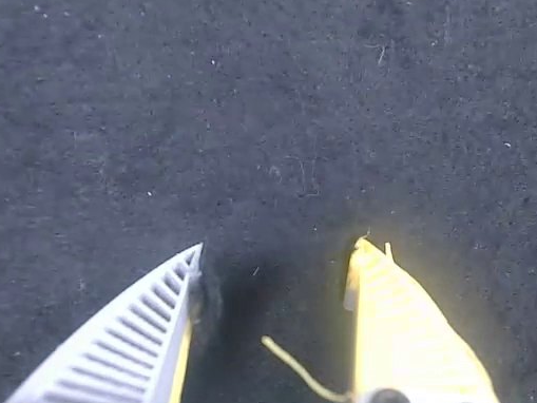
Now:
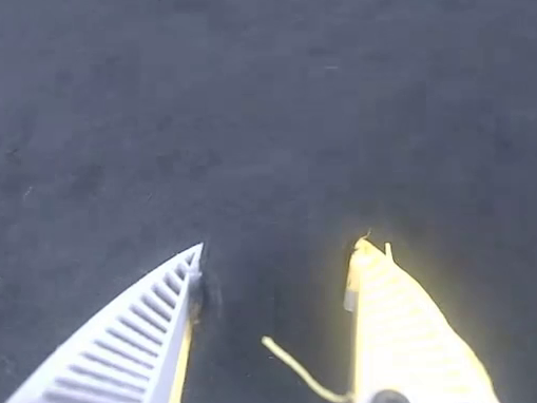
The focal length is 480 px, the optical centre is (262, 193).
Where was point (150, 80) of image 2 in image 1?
[338, 85]
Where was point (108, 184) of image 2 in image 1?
[248, 193]
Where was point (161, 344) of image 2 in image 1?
on the gripper
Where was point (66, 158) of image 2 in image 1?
[211, 148]
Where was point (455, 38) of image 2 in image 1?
out of view
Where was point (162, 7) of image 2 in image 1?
[382, 4]
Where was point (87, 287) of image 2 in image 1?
hidden
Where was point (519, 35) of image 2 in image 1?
out of view
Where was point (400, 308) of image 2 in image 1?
on the gripper
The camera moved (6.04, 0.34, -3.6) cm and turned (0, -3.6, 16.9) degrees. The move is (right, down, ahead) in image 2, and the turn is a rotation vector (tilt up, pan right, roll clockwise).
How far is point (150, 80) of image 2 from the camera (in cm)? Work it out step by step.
In image 1: (338, 85)
Lens distortion: small
With the camera's turn undone = (338, 85) rotated by (0, 3.6, -16.9) degrees = (334, 62)
Parallax in x = 334 - 150 = 184 px
Pixels from centre = 334 - 262 = 72 px
Depth = (focal length * move right - pixels from centre * move ahead) / parallax = (480 * 6.04 - 72 * (-3.6)) / 184 = (2899.2 - (-259.2)) / 184 = 3158.4 / 184 = 17.2 cm
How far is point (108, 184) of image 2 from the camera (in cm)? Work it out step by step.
In image 1: (248, 193)
Lens distortion: small
With the camera's turn undone = (248, 193) rotated by (0, 3.6, -16.9) degrees = (278, 193)
Parallax in x = 278 - 108 = 170 px
Pixels from centre = 278 - 262 = 16 px
Depth = (focal length * move right - pixels from centre * move ahead) / parallax = (480 * 6.04 - 16 * (-3.6)) / 170 = (2899.2 - (-57.6)) / 170 = 2956.8 / 170 = 17.4 cm
